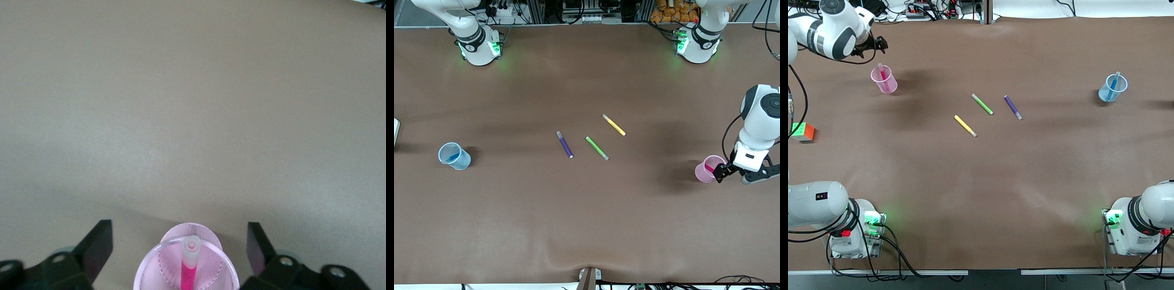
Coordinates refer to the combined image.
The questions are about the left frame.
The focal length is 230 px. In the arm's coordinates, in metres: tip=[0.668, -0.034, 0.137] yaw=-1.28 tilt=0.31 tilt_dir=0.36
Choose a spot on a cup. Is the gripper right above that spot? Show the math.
Cup: pixel (146, 268)
Where the gripper would land: (190, 219)
Gap right in the image: about -0.037 m
Gap up in the image: about -0.036 m
Image right, in the arm's axes = (cos(yaw), sin(yaw)) = (cos(-1.28), sin(-1.28)) = (0.287, -0.958)
Image up, in the arm's axes = (-sin(yaw), cos(yaw)) = (0.958, 0.287)
Move = gap right * image right + gap up * image up = -0.037 * (0.287, -0.958) + (-0.036) * (0.958, 0.287) = (-0.045, 0.025) m
Target = tip + move = (0.668, -0.034) + (-0.045, 0.025) = (0.623, -0.009) m
Distance to move = sqrt((-0.045)^2 + 0.025^2) = 0.051 m
Lined up (within 0.02 m)? 0.051 >= 0.02, so no
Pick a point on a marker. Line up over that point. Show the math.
Marker: pixel (190, 273)
Where the gripper would land: (190, 219)
Gap right in the image: about 0.003 m
Gap up in the image: about -0.043 m
Image right, in the arm's axes = (cos(yaw), sin(yaw)) = (cos(-1.28), sin(-1.28)) = (0.287, -0.958)
Image up, in the arm's axes = (-sin(yaw), cos(yaw)) = (0.958, 0.287)
Move = gap right * image right + gap up * image up = 0.003 * (0.287, -0.958) + (-0.043) * (0.958, 0.287) = (-0.040, -0.015) m
Target = tip + move = (0.668, -0.034) + (-0.040, -0.015) = (0.628, -0.049) m
Distance to move = sqrt((-0.040)^2 + (-0.015)^2) = 0.043 m
Lined up to begin with (within 0.02 m)? 0.043 >= 0.02, so no
